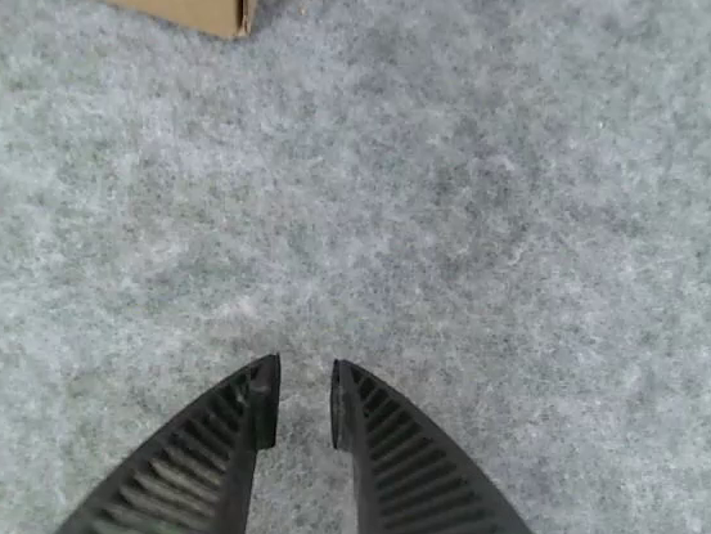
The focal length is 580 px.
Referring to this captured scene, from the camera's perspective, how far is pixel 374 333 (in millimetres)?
144

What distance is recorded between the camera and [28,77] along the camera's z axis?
5.46 inches

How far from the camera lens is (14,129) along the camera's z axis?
0.137 metres

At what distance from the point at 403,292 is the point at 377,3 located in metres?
0.075

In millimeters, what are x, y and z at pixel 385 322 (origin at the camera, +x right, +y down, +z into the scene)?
(7, 14, 145)

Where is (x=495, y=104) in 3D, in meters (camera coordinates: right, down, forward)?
(0.037, -0.042, 0.154)

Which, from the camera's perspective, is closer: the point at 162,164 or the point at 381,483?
the point at 381,483

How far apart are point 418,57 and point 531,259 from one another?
0.060 meters

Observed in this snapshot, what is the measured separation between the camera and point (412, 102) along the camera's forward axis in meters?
0.151

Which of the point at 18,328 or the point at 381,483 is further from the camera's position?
the point at 18,328

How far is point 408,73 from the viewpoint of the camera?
15.2cm

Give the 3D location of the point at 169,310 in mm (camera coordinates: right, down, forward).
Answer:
(-45, 10, 138)

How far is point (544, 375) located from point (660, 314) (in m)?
0.036

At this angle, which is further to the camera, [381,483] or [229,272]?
[229,272]

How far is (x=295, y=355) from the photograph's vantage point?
141 millimetres

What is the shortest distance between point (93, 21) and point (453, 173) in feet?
0.315

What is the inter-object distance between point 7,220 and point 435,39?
11.4 cm

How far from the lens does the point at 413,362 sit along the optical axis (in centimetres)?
14.5

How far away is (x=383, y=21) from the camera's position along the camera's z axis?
0.152 metres

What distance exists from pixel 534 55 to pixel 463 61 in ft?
0.064

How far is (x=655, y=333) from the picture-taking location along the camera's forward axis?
154mm
